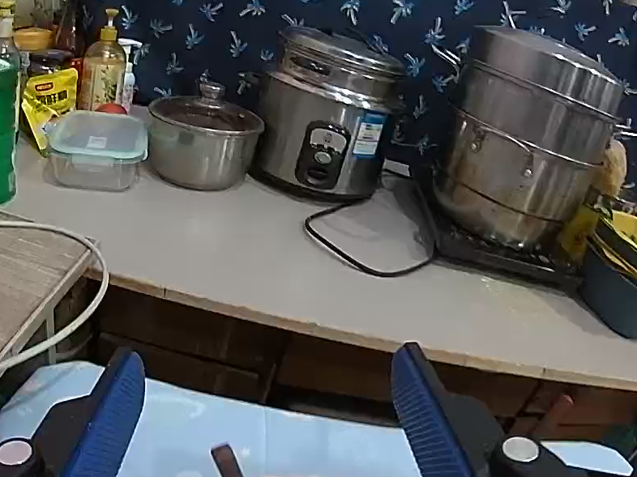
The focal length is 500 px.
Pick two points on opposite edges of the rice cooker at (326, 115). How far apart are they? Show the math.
True size ~ 22.6 cm
Endpoints: (261, 95), (389, 136)
Size in the image = sqrt((389 - 261)**2 + (136 - 95)**2) = 134 px
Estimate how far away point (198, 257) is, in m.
0.619
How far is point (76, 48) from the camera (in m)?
0.883
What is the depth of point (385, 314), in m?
0.591
